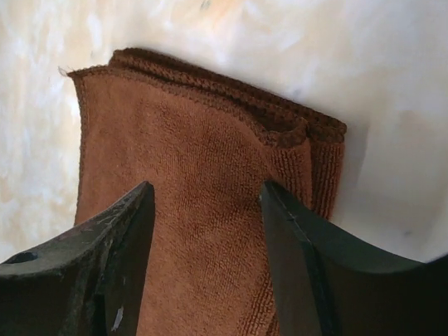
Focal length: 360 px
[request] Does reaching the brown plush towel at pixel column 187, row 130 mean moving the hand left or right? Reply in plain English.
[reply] Confirmed: left.
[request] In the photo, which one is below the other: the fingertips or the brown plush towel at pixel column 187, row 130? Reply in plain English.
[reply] In the photo, the fingertips are below the brown plush towel at pixel column 187, row 130.
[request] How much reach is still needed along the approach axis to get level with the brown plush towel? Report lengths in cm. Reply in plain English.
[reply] About 3.7 cm.
